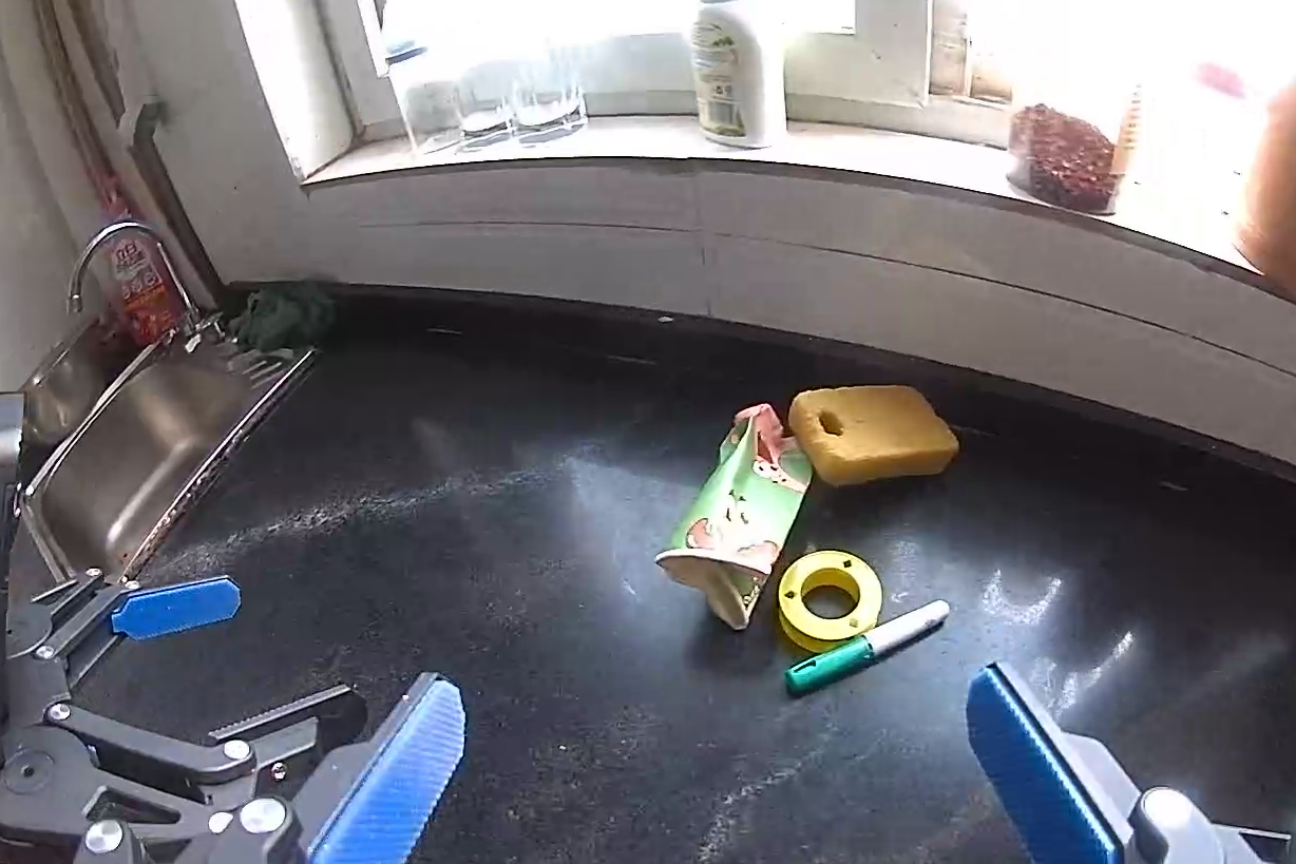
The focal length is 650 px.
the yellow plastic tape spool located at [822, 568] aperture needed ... 0.06 metres
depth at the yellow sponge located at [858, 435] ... 0.38 metres
